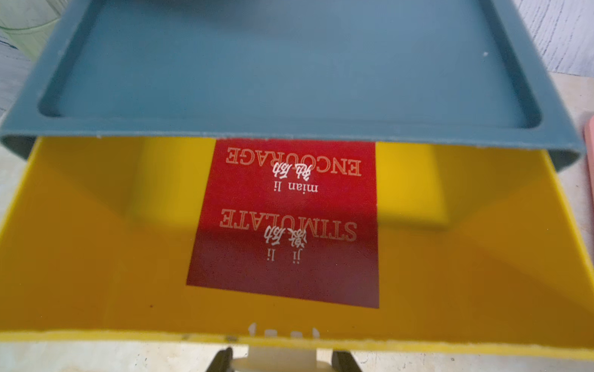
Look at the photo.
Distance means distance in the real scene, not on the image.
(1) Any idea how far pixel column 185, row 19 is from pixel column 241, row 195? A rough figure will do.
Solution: Around 0.08 metres.
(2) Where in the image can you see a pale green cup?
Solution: column 25, row 12
